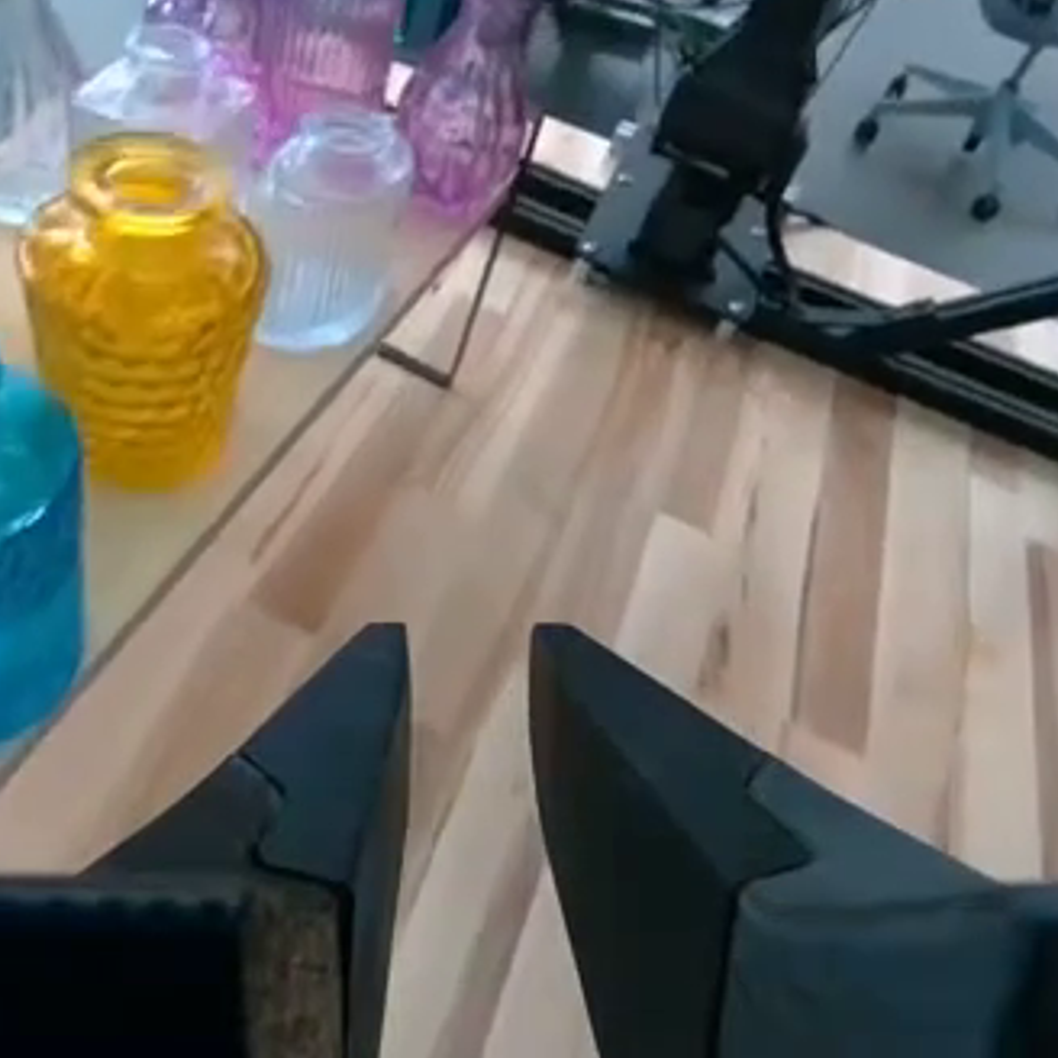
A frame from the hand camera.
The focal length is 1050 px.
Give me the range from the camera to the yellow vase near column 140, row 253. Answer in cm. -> about 29.0 cm
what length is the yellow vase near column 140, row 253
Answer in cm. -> about 10.8 cm
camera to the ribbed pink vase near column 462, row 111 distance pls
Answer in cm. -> about 44.6 cm
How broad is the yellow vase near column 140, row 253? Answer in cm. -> about 6.9 cm
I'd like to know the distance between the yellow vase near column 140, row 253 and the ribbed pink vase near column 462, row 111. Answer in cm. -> about 20.8 cm
